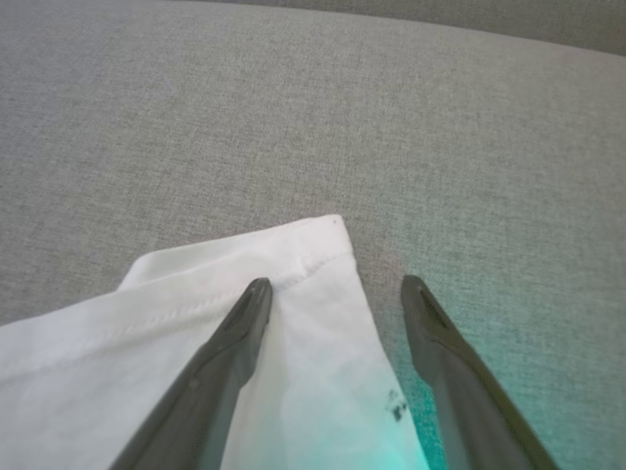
- Determine whether the surface at x=100, y=29 or the surface at x=208, y=429 is closer to the camera.
- The surface at x=208, y=429
- Determine whether the surface at x=600, y=57 or the surface at x=608, y=136 is closer to the camera.
- The surface at x=608, y=136
- Determine whether the surface at x=398, y=192 or the surface at x=502, y=70 is closer to the camera.
- The surface at x=398, y=192
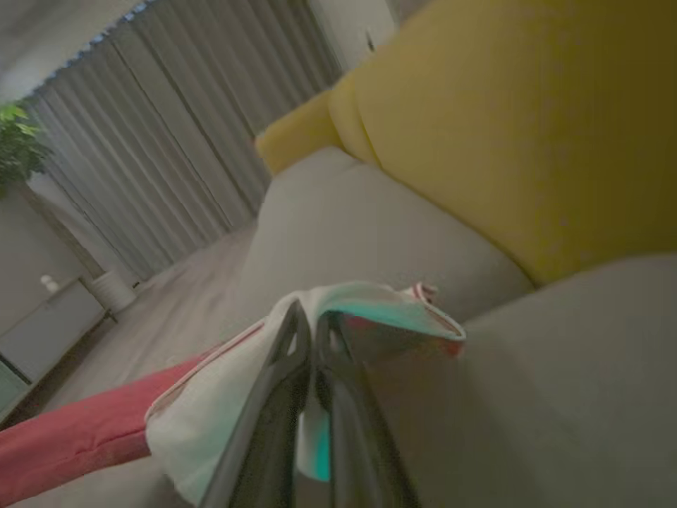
- Determine whether the surface at x=32, y=372 or the surface at x=293, y=75 is closer to the camera.
- The surface at x=32, y=372
- Determine whether the surface at x=540, y=55 or the surface at x=111, y=56 is closer to the camera.
- The surface at x=540, y=55
- Determine whether the surface at x=22, y=173 or the surface at x=20, y=384 is closer to the camera.
- The surface at x=20, y=384
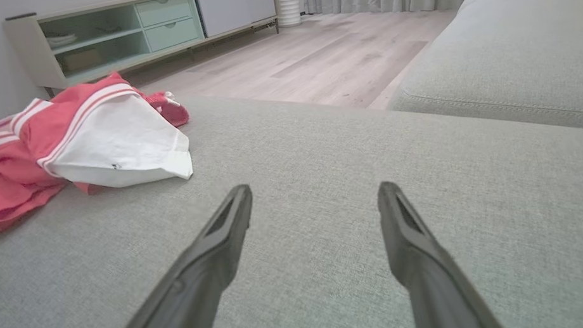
- Determine whether the surface at x=395, y=80 or the surface at x=311, y=323 is closer to the camera.
- The surface at x=311, y=323
- Determine whether the surface at x=339, y=85 or the surface at x=303, y=318 is closer to the camera.
- The surface at x=303, y=318
- Determine whether the surface at x=502, y=240 or the surface at x=157, y=269 is closer to the camera.
- The surface at x=502, y=240
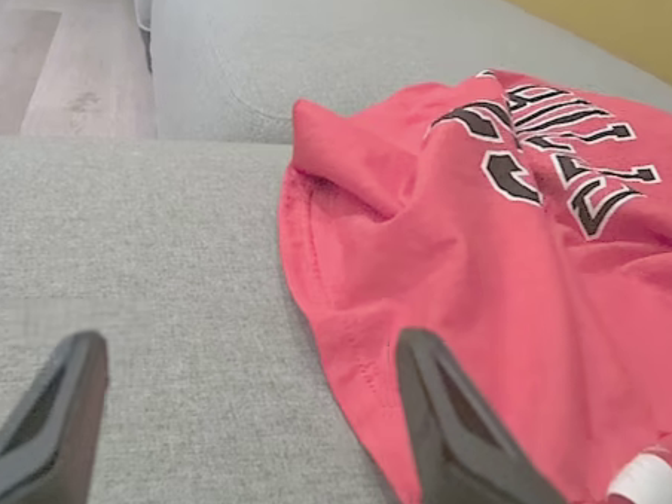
- Determine whether the surface at x=488, y=33 or the surface at x=645, y=205 is closer to the camera.
- The surface at x=645, y=205
- Determine whether the surface at x=196, y=240 or the surface at x=565, y=452 is closer to the camera.
- The surface at x=565, y=452
- Determine whether the surface at x=522, y=281 or the surface at x=64, y=391 is closer to the camera.
- The surface at x=64, y=391
